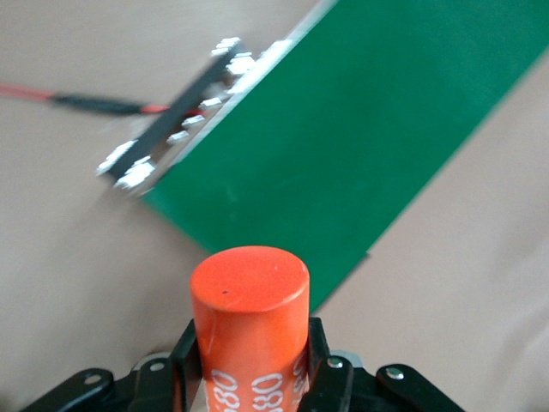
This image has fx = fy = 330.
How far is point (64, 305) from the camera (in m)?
0.264
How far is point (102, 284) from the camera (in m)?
0.269
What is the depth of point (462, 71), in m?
0.244
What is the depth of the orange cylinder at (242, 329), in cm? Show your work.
True span ≈ 4.1 cm
Endpoints: (196, 329), (307, 329)
Span in the image = 307 − 196 = 111 px
Depth = focal length × true span / span in the image = 330 × 4.1 / 111 = 12.2 cm
